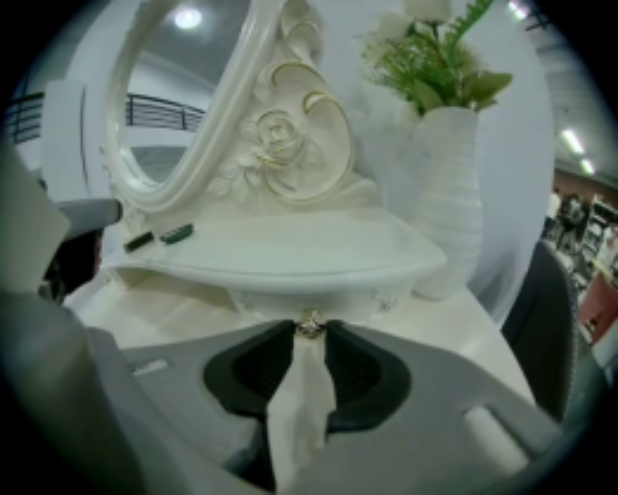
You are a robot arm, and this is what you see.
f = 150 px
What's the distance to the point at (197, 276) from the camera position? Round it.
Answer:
9 centimetres
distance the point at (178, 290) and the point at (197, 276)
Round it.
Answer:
20 centimetres
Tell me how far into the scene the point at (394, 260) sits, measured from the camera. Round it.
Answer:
8 centimetres
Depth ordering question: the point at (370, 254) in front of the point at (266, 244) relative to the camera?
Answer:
Yes
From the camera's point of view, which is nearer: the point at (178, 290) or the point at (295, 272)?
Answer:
The point at (295, 272)
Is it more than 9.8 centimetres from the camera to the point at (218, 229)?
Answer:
Yes
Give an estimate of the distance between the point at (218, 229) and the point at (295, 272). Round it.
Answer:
16 centimetres
